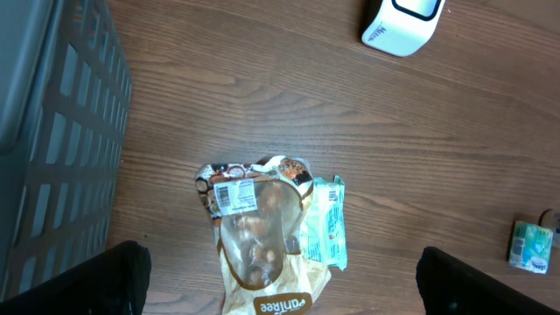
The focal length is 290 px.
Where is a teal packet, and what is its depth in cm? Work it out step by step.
Position in the image: (531, 241)
Edge pixels: (526, 270), (535, 225)
Apparent size = sqrt((535 - 526)^2 + (270 - 225)^2) = 46 px
Actual size: about 7.4 cm
Depth = focal length * actual size / apparent size = 290 * 7.4 / 46 = 46.7 cm
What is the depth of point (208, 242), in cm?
35.9
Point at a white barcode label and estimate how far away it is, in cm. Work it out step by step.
Position in the image: (234, 192)
Edge pixels: (216, 200), (254, 194)
Apparent size = sqrt((254 - 216)^2 + (200 - 194)^2) = 38 px
Actual size: about 4.7 cm
Depth = focal length * actual size / apparent size = 290 * 4.7 / 38 = 35.9 cm
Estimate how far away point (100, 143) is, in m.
0.229
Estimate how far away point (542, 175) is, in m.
0.512
